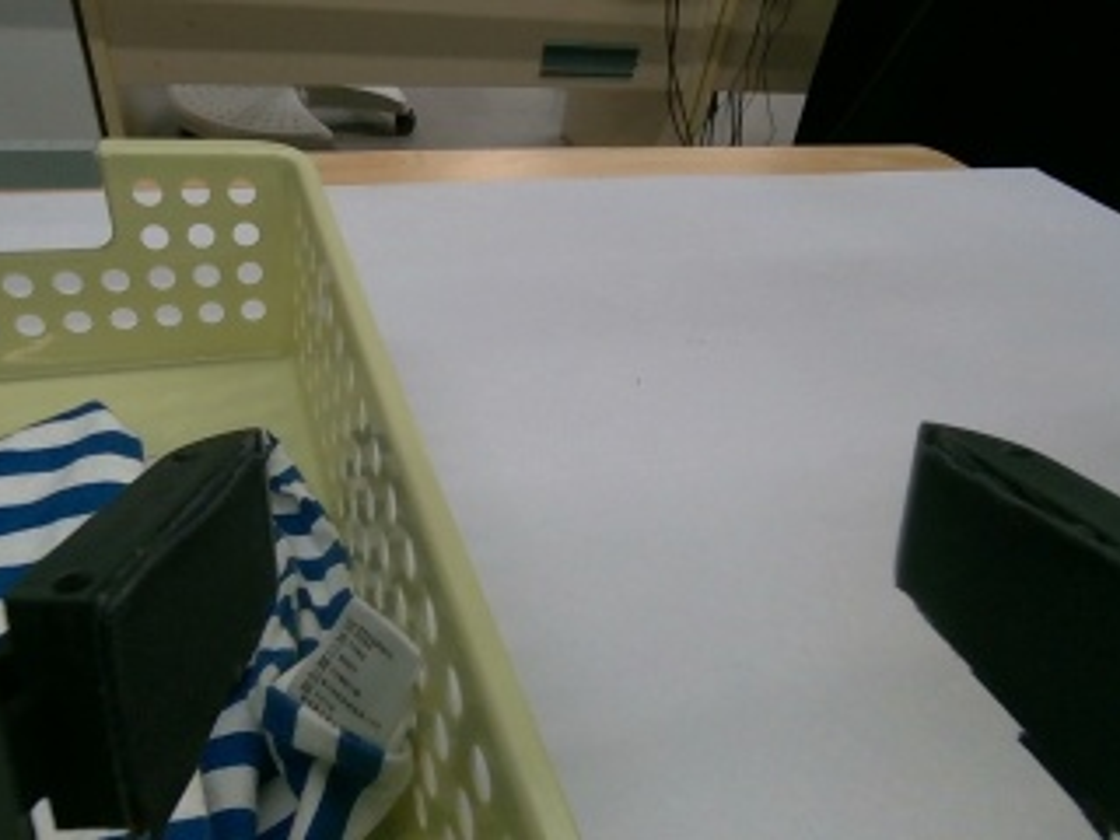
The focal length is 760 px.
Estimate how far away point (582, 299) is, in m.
0.37
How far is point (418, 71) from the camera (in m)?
1.43
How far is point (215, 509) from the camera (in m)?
0.08
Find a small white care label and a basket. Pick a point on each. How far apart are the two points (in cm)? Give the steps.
Small white care label: pixel (362, 666), depth: about 15.8 cm
Basket: pixel (197, 323), depth: about 28.3 cm
Gap in the image plane: about 12.2 cm
Depth gap = 28.3 - 15.8 = 12.5 cm
Distance = sqrt(gap in the image plane^2 + depth gap^2) = sqrt(12.2^2 + 12.5^2) = 17.5 cm
